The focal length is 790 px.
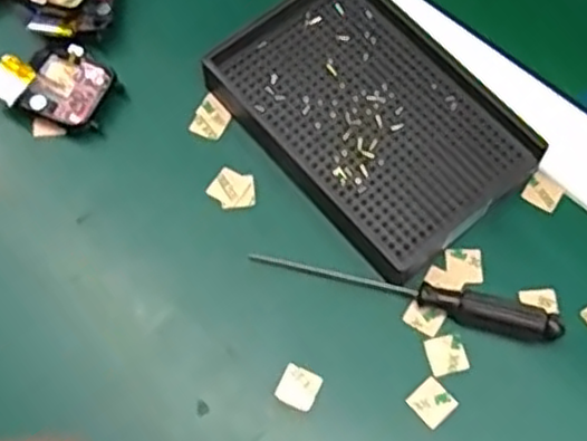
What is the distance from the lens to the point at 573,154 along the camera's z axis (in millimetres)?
371

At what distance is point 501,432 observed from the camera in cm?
31.9

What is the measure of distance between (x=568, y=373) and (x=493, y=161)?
3.78 inches

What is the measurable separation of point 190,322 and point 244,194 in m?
0.06

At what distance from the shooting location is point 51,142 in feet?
1.22

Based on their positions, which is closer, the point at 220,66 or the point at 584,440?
the point at 584,440

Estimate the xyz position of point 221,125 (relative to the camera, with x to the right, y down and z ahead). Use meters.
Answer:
(-0.034, -0.045, 0.375)

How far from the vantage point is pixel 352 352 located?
33.2 centimetres

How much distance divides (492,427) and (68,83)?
0.810 feet

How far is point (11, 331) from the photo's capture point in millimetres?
339

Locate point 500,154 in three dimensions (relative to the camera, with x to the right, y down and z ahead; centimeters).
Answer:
(9.3, -2.9, 35.1)

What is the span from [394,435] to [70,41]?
0.767 feet

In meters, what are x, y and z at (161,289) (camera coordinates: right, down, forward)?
(-0.057, 0.030, 0.343)

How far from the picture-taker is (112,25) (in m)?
0.39

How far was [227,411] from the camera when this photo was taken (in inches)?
12.72

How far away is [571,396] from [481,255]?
69mm

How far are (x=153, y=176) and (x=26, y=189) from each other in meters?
0.06

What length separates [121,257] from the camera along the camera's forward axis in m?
0.35

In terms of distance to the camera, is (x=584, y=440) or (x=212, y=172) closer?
(x=584, y=440)

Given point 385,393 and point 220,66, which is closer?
point 385,393

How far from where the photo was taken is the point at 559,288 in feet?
1.12
